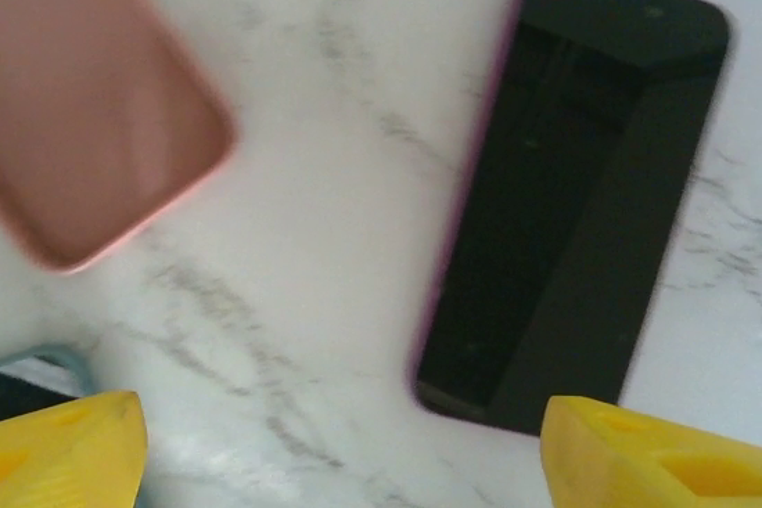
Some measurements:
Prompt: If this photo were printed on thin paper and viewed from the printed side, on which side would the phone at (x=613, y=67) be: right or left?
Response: right

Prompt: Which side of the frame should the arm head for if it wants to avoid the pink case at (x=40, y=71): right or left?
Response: right

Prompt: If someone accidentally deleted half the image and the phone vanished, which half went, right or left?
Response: right

